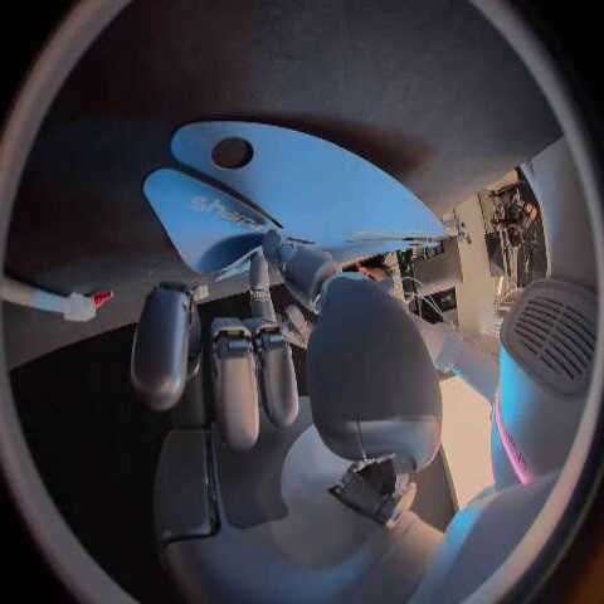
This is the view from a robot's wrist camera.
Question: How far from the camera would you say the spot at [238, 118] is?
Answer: It's roughly 4 centimeters from the lens.

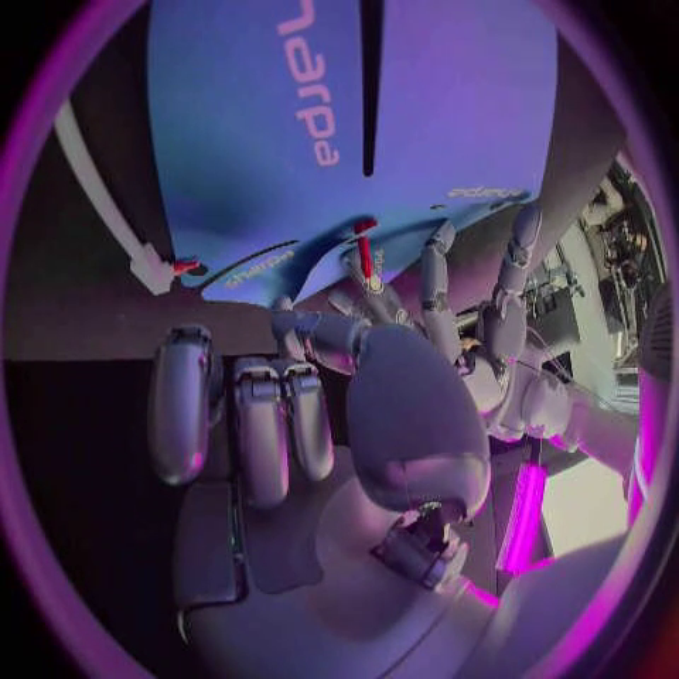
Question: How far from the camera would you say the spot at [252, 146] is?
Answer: It's roughly 6 centimeters from the lens.

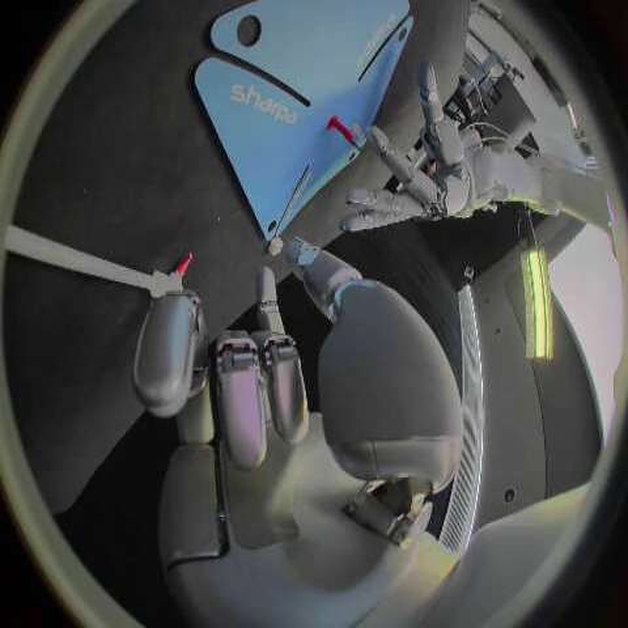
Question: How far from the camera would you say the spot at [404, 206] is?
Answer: It's roughly 21 centimeters from the lens.

